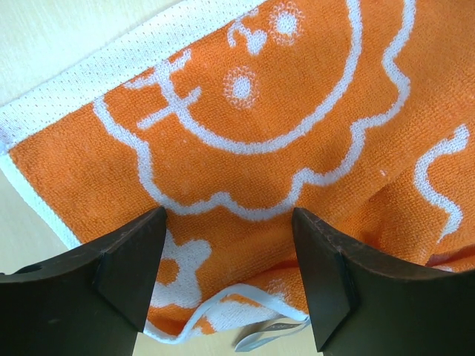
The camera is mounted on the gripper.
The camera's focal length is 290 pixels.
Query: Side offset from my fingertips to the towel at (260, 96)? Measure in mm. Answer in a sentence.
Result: Relative to the jaws, the side-to-side position of the towel at (260, 96) is 16 mm to the right.
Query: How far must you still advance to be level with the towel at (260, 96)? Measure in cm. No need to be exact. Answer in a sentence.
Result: Looking down the gripper's axis, the fingertips are behind the towel at (260, 96) by 4 cm.
